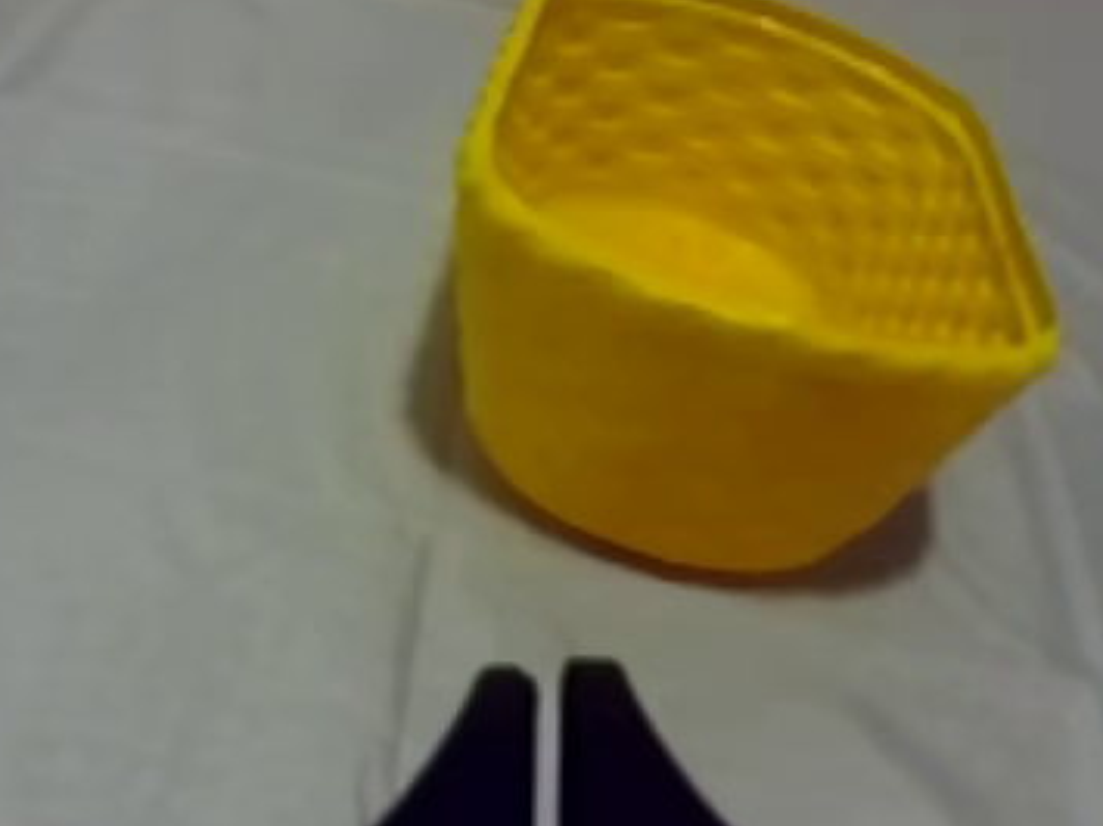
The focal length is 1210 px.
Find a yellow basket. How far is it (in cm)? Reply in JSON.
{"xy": [681, 383], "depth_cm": 30.4}
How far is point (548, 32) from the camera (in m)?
0.414
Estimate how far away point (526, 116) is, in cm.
43.1
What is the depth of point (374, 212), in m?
0.456
